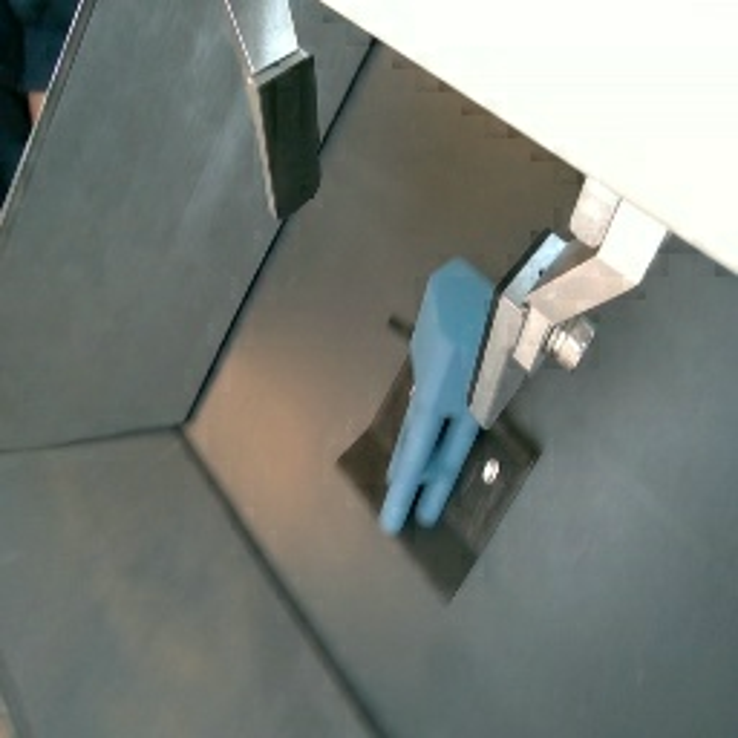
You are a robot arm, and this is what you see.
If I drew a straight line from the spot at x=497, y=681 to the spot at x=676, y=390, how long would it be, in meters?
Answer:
0.207
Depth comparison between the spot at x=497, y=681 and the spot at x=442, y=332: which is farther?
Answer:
spot at x=497, y=681
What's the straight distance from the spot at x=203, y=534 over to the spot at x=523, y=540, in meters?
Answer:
0.297
